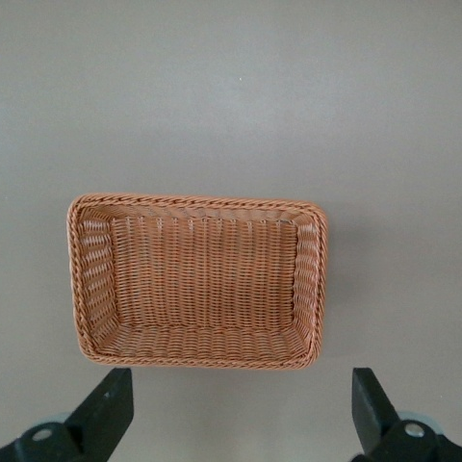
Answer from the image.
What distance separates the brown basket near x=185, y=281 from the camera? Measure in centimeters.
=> 56.3
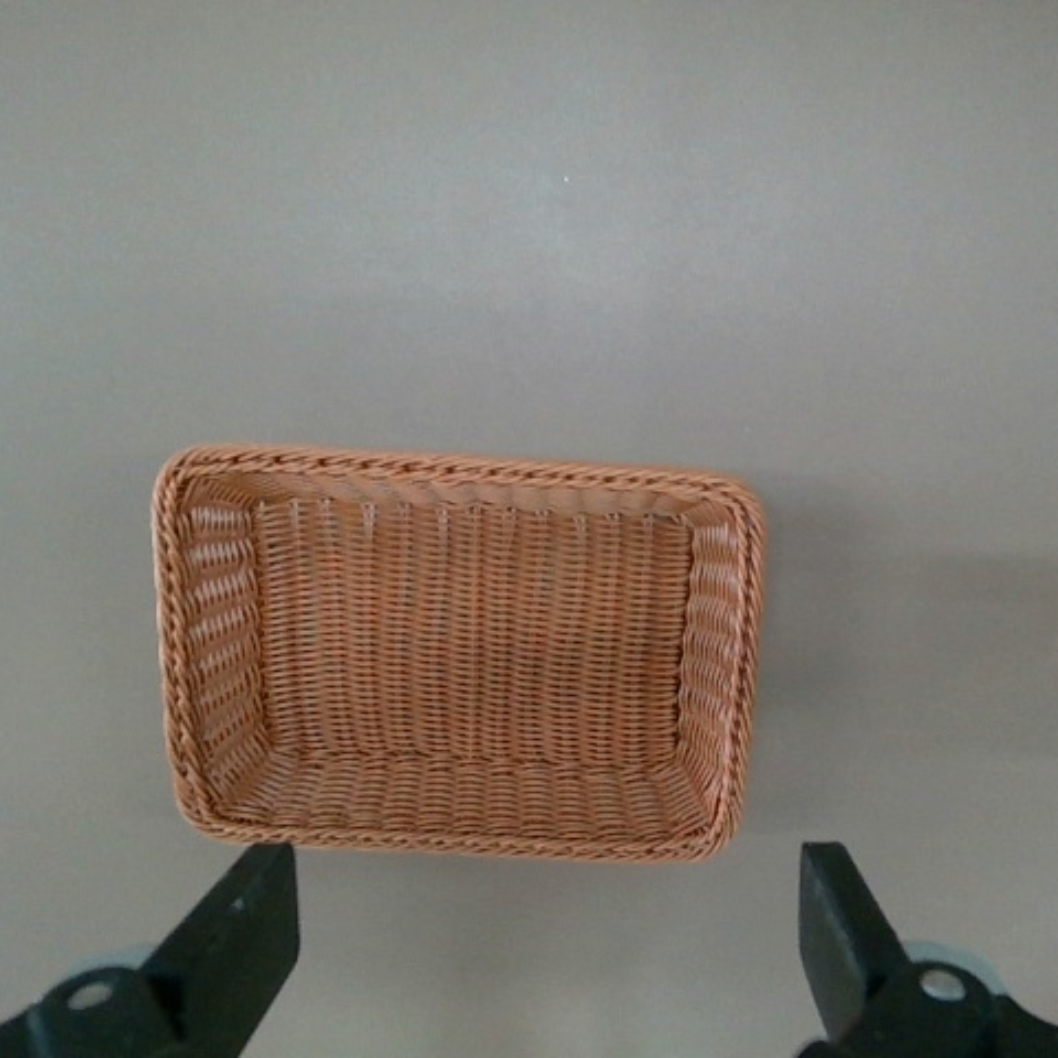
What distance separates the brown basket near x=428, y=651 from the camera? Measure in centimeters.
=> 55.0
